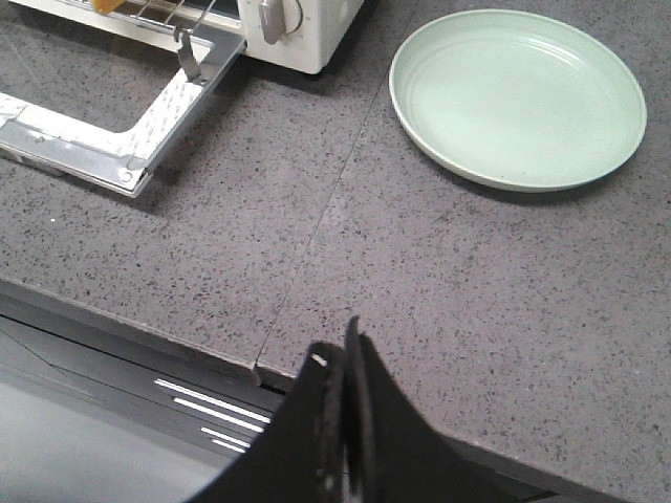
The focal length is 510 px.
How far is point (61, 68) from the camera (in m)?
0.447
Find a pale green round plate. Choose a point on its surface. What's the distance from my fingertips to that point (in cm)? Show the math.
Where the fingertips would meet: pixel (345, 380), depth ≈ 11.7 cm
Pale green round plate: pixel (516, 96), depth ≈ 43.4 cm
Ahead = object depth − fingertip depth = 43.4 − 11.7 = 31.7 cm
Right of the fingertips ≈ 15.1 cm
Down from the fingertips ≈ -15.1 cm
Total distance = √(ahead² + right² + down²) = √(31.7² + 15.1² + (-15.1)²) = 38.2 cm
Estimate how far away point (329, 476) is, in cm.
6.8
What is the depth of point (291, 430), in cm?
7.8
